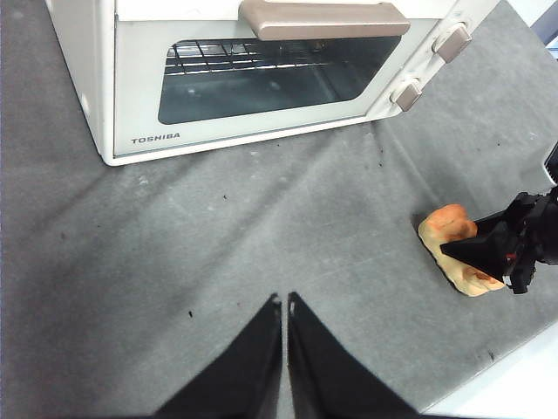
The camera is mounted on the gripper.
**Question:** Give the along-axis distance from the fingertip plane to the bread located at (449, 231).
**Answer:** That'd be 11.4 inches.

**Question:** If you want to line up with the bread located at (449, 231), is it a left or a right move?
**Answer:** My answer: right.

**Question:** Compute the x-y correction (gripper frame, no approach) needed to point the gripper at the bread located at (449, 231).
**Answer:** The gripper should go 7.1 inches to the right and 4.1 inches down.

